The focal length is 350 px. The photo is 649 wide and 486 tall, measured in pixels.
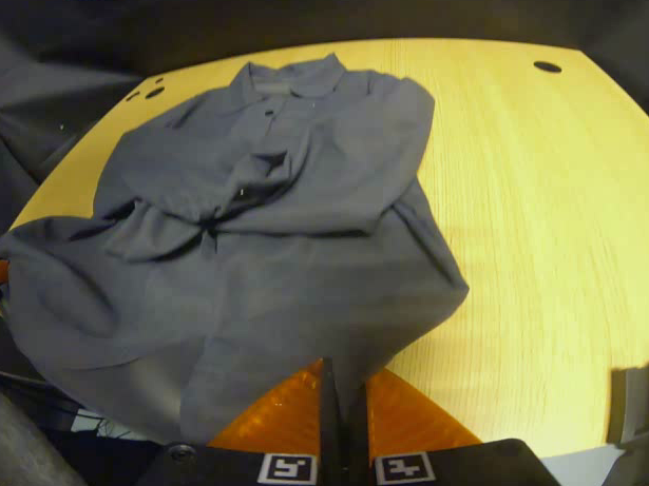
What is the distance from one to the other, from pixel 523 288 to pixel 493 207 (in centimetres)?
9.6

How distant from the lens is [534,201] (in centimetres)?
28.2

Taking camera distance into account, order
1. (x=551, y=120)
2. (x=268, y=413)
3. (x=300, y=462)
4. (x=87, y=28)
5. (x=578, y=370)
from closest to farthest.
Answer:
1. (x=300, y=462)
2. (x=268, y=413)
3. (x=578, y=370)
4. (x=551, y=120)
5. (x=87, y=28)

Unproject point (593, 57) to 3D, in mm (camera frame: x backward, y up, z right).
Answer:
(-442, 438, 576)

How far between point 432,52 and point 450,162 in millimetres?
352

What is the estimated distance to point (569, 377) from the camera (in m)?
0.180

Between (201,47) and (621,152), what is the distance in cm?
83.5

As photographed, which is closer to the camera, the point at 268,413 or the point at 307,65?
the point at 268,413

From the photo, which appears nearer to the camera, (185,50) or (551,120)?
(551,120)

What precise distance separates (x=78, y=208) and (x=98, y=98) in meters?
0.541

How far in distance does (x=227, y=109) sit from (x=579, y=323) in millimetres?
553

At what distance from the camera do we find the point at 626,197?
0.257 m

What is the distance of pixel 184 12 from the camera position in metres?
0.506

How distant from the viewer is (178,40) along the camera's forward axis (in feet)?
1.946

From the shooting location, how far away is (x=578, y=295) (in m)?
0.217

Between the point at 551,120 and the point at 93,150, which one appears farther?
the point at 93,150

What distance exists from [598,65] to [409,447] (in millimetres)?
836

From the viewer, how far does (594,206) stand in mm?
262

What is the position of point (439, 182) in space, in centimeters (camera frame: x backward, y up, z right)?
(-31.8, 6.7, 11.4)

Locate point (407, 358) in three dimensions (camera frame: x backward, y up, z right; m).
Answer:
(-0.218, -0.092, 0.057)

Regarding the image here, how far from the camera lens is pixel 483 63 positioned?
1.508 feet

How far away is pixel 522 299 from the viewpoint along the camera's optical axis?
228 mm

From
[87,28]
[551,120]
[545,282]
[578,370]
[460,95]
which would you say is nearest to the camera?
[578,370]
